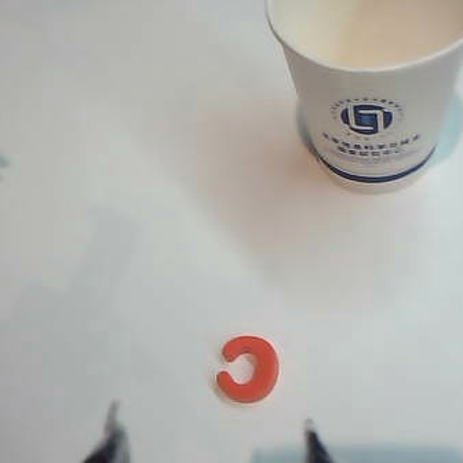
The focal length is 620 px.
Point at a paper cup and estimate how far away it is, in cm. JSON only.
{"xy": [371, 11], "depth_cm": 25.7}
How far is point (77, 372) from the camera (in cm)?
24.4
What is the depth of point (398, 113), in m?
0.219
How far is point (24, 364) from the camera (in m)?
0.250
